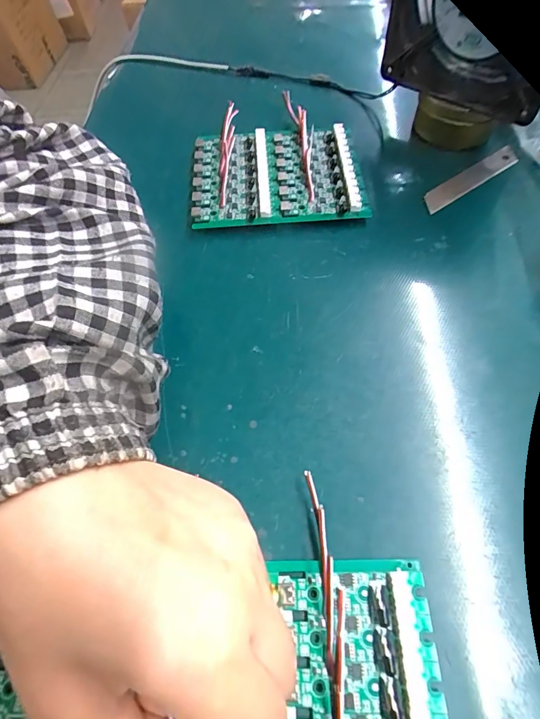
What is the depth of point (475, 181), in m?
0.296
